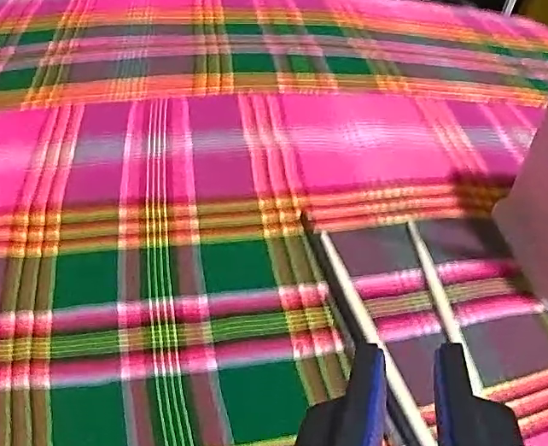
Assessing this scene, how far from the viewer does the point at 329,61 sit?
16.80 inches

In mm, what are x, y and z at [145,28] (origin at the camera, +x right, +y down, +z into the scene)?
(-124, -171, 445)

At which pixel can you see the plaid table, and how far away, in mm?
(78,224), 277 mm

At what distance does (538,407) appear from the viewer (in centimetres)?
21.9

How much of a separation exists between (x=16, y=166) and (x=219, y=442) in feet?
0.691

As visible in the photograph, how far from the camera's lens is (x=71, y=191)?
0.292 meters

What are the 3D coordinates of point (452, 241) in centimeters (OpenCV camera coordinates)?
(10.4, 1.1, 29.4)

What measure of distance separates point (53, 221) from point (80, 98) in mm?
120

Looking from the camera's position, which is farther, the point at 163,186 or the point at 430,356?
the point at 163,186

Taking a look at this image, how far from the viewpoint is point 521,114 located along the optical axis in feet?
1.361

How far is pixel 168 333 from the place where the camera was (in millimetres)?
238

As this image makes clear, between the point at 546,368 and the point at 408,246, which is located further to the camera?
the point at 408,246

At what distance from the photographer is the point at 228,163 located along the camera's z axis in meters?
0.322

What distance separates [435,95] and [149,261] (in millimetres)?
275

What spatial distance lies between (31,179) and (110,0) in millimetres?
276

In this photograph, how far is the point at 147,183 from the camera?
303mm

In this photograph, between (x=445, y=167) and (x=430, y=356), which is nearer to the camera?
(x=430, y=356)

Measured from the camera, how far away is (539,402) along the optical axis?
22.0 centimetres
